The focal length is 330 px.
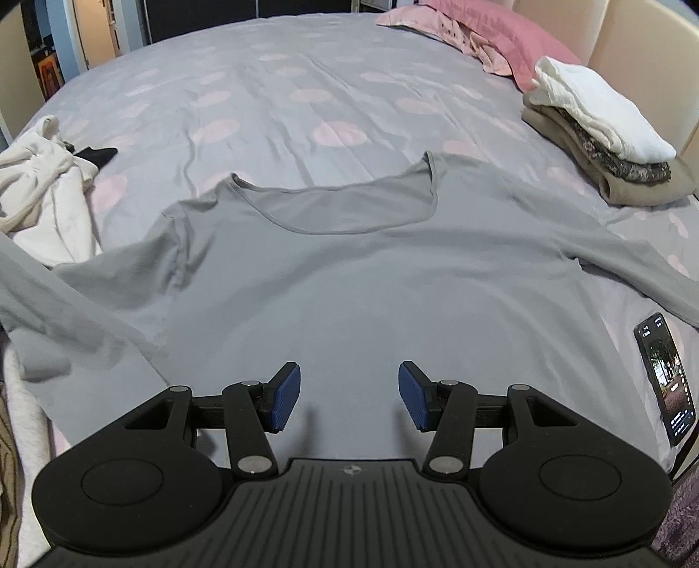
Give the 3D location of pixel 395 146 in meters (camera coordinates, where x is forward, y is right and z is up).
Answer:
(0.399, 0.057, 0.200)

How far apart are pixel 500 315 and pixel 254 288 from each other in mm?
208

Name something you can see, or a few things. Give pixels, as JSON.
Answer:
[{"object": "phone", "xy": [666, 378]}]

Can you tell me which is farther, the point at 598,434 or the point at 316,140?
the point at 316,140

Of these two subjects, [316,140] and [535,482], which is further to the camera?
[316,140]

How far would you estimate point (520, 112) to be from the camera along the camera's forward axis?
537 millimetres

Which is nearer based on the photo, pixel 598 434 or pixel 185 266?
pixel 598 434

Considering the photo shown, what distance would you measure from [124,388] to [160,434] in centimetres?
17.5

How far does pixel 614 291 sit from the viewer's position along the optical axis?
0.30m

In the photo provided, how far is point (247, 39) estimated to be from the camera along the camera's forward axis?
2.406ft

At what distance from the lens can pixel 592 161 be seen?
0.39m

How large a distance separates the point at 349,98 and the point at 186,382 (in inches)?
19.43

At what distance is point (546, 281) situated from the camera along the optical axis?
28.5cm

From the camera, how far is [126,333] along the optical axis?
0.649ft

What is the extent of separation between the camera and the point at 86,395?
0.604 feet

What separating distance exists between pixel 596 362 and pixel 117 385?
40.6 centimetres

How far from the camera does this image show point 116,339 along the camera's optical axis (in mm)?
190

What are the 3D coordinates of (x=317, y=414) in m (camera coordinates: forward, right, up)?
(0.212, -0.023, -0.079)
